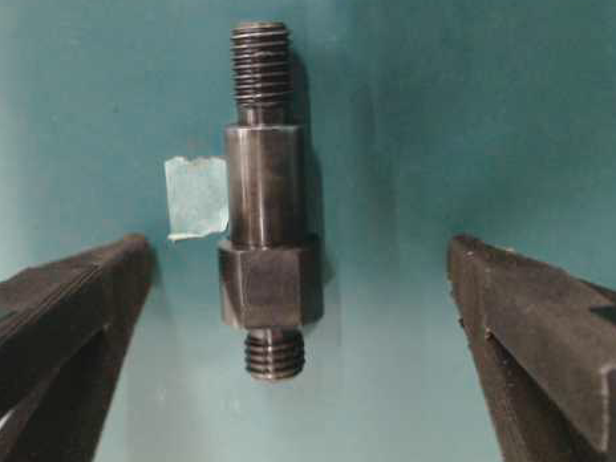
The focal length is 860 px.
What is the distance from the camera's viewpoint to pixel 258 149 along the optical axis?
145mm

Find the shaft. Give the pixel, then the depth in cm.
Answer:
[264, 199], 14.7 cm

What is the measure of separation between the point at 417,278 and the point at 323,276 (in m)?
0.019

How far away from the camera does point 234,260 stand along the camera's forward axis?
14.7cm

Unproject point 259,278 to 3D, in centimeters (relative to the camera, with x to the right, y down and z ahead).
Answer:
(-0.8, 0.8, 14.7)

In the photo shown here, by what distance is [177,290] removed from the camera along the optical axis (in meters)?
0.167

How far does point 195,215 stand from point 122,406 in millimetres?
42

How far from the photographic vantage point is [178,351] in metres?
0.170

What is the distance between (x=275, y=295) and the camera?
14.8cm

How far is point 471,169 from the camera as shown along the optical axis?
164 mm

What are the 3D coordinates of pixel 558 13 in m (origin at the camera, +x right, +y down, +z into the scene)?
(0.046, -0.040, 0.158)

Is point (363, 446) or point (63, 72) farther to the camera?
point (363, 446)

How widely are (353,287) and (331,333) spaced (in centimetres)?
1.1

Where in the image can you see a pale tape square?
(197, 194)

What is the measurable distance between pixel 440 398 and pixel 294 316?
0.146 feet

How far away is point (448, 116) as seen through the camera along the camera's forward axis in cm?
16.1

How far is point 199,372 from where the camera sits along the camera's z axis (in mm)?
171
